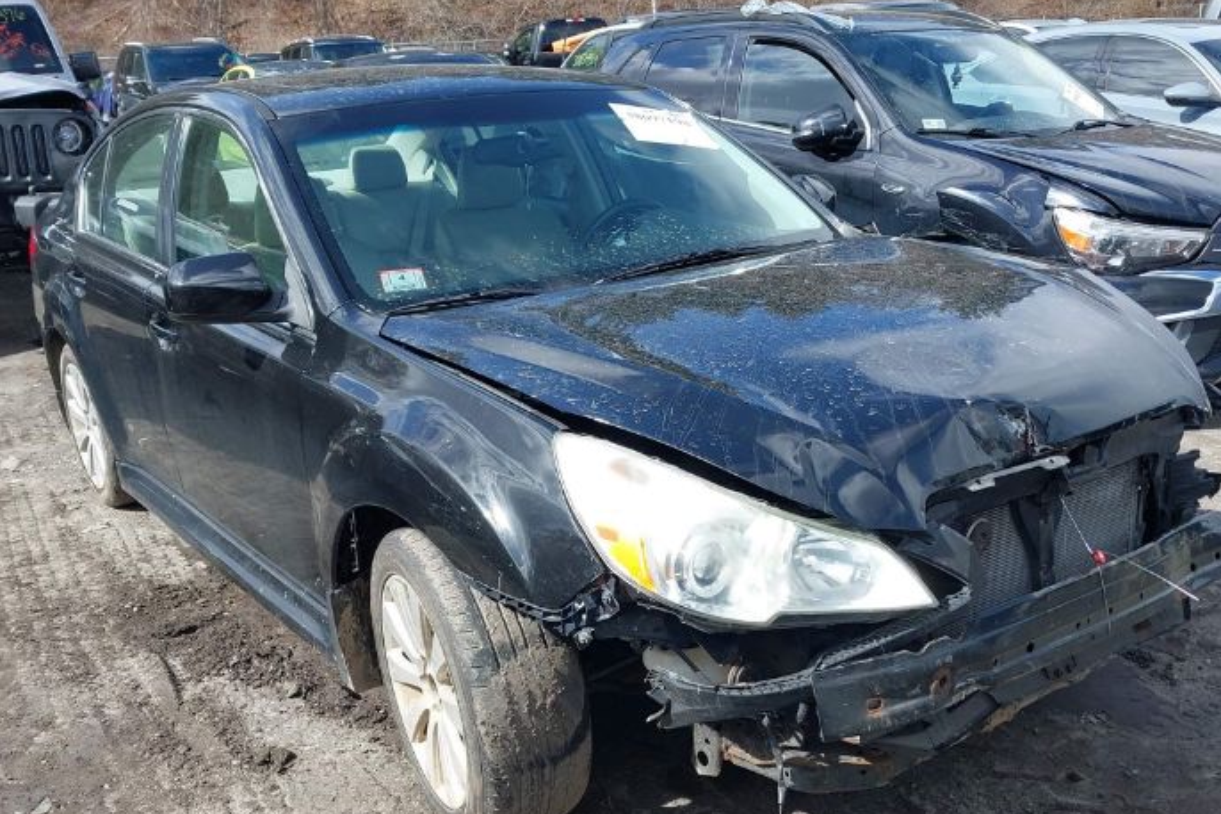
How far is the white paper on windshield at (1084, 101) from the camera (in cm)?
716.4
